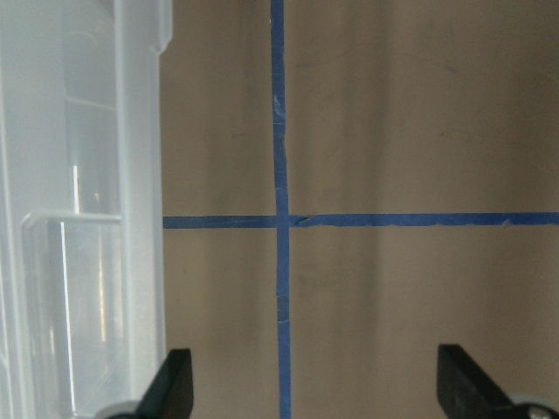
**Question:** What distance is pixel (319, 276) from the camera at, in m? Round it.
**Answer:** 0.33m

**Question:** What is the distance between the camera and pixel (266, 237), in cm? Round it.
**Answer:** 33cm

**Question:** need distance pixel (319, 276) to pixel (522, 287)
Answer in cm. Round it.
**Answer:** 16cm

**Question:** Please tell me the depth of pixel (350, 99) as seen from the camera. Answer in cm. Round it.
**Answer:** 31cm

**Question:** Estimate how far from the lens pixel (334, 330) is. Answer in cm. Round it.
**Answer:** 34cm

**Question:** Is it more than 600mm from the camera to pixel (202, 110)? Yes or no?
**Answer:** no

